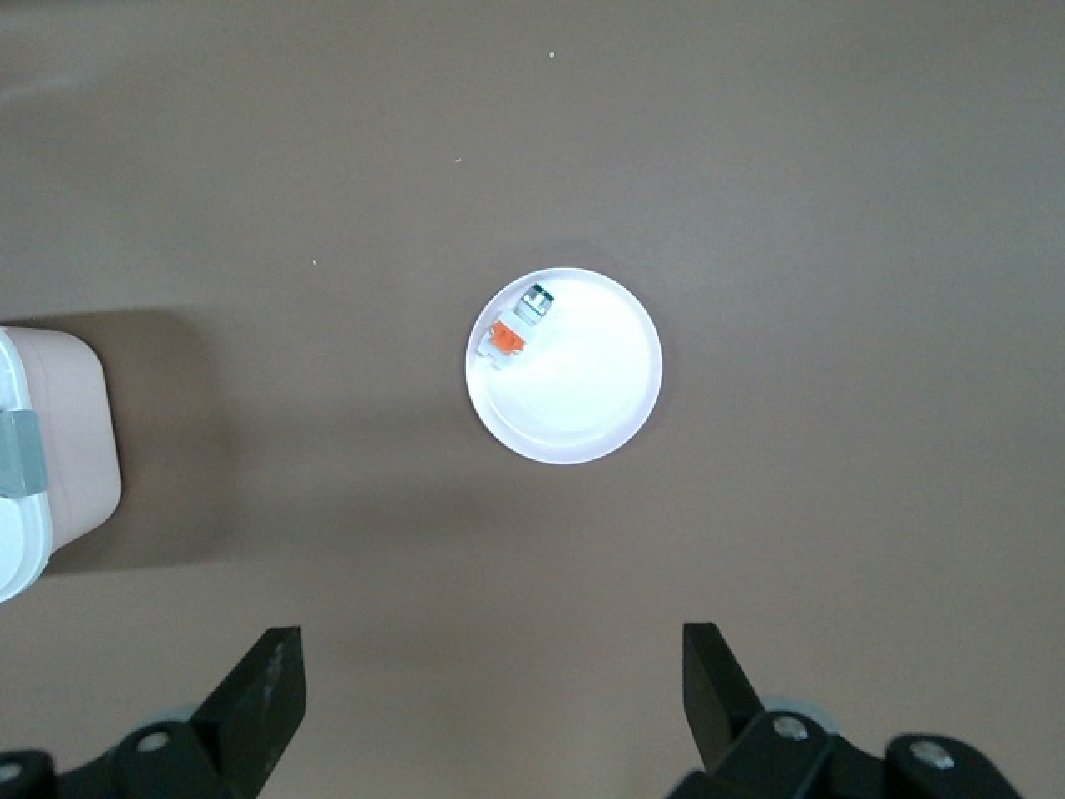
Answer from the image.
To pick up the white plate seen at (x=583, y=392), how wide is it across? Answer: 0.186 meters.
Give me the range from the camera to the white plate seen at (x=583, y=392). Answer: 0.621 meters.
